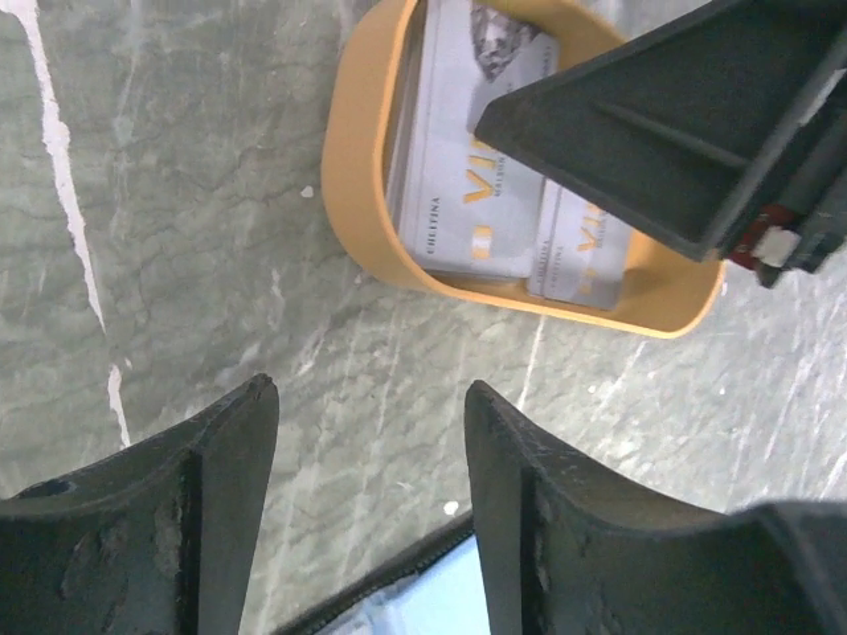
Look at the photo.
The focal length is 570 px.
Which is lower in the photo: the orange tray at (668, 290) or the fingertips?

The fingertips.

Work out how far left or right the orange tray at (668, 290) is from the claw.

Right 131 mm.

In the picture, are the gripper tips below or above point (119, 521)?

Above.

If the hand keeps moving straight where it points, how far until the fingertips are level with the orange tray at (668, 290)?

95 mm.

